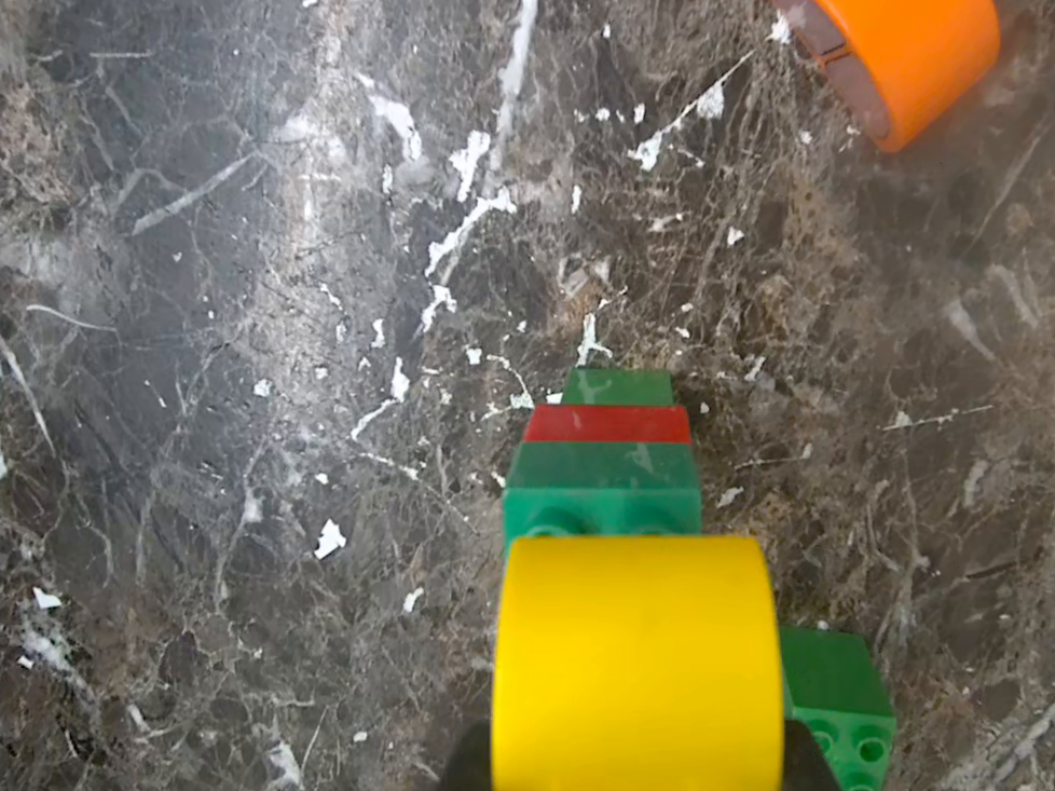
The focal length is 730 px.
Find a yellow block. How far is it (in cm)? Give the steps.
Position in the image: (634, 646)
Opposite edges: (492, 768), (780, 768)
Apparent span = 780 - 492 = 288 px
True span: about 3.2 cm
Depth = focal length * true span / apparent span = 730 * 3.2 / 288 = 8.1 cm
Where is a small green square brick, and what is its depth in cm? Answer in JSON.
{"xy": [836, 696], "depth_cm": 22.1}
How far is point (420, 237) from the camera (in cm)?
21.9
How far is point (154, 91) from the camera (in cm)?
21.0
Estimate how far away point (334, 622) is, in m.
0.252
